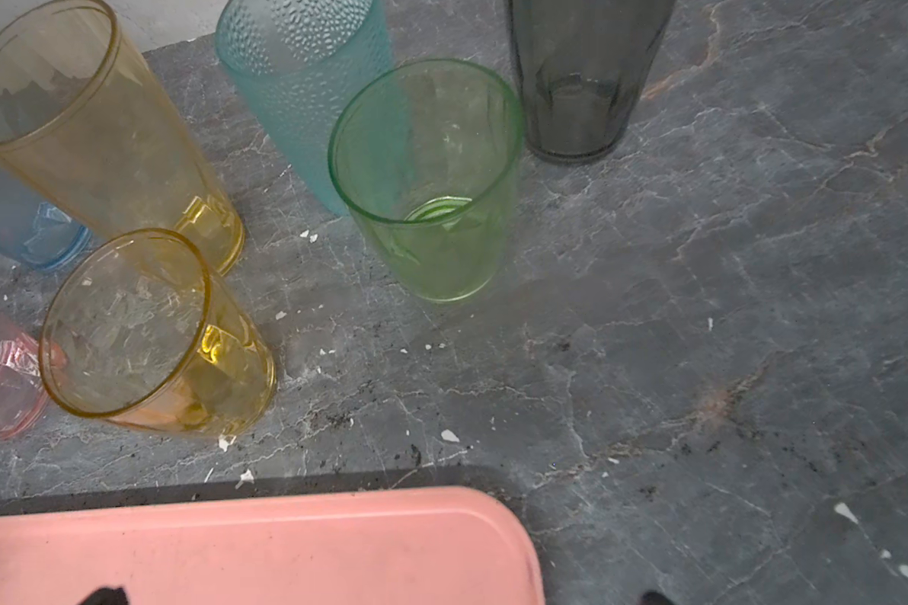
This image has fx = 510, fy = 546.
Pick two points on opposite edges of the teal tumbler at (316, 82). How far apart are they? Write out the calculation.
True span ≈ 7.0 cm
Opposite edges: (259, 119), (388, 37)
Span in pixels = √((388 - 259)² + (119 - 37)²) = 153 px
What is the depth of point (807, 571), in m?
0.20
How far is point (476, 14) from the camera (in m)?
0.37
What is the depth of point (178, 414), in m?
0.22
